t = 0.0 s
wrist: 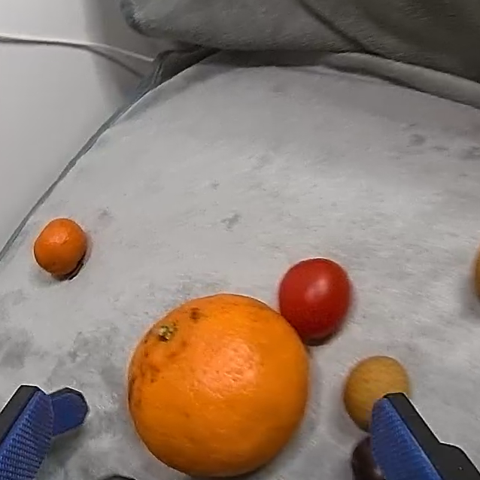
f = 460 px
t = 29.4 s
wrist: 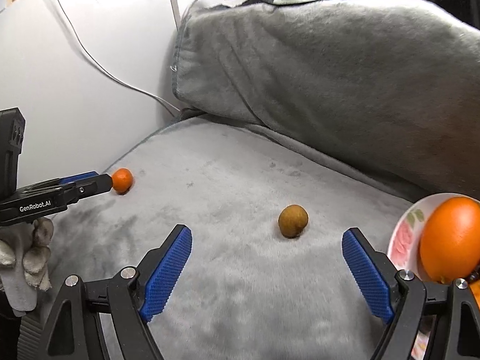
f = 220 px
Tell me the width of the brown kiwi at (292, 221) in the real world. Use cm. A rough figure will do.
3 centimeters

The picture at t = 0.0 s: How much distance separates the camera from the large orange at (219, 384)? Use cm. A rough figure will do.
15 centimeters

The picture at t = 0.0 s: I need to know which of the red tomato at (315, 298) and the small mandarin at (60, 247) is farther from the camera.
the small mandarin

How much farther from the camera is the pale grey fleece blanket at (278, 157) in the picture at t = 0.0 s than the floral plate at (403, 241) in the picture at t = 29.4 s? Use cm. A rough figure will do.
11 centimeters

